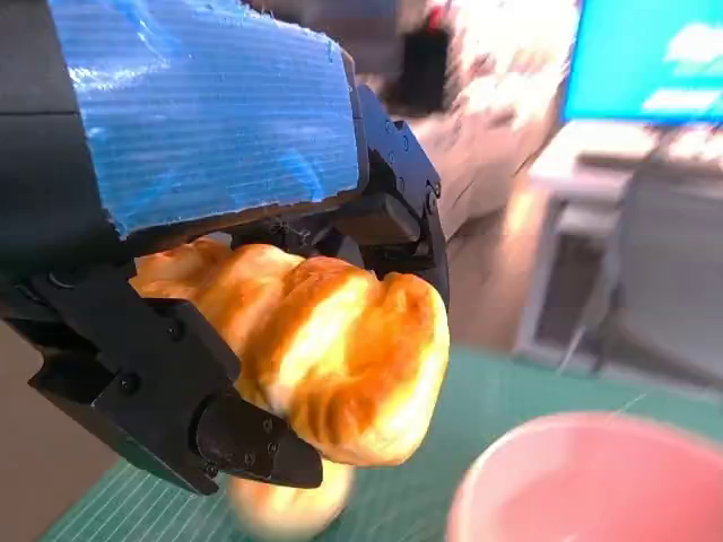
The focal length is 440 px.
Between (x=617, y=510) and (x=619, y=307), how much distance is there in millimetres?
873

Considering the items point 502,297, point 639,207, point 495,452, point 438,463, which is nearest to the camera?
point 495,452

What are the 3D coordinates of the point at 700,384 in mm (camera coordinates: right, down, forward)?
(750, 244, 965)

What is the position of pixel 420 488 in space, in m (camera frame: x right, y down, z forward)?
(0.044, 0.157, 0.322)

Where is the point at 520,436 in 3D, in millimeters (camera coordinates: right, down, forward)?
(90, 91, 248)

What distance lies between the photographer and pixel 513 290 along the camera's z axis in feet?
6.382

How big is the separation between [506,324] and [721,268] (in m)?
0.872

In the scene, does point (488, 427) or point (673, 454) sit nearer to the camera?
point (673, 454)

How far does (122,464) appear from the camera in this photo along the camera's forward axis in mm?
324

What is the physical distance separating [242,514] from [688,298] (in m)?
0.996

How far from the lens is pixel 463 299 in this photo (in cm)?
186.0

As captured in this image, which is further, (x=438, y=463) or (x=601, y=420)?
(x=438, y=463)

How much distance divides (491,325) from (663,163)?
80.4cm

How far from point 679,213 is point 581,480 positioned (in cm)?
83.6

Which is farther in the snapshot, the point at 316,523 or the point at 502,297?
the point at 502,297

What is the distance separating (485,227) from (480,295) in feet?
2.799

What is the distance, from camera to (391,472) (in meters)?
0.333

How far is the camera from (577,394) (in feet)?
1.392

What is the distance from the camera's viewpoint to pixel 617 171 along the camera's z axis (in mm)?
1066

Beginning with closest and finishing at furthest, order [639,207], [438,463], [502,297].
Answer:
[438,463] → [639,207] → [502,297]

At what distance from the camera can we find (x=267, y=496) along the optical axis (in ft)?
0.876

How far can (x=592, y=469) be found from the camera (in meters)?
0.258

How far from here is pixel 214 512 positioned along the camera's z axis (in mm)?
295
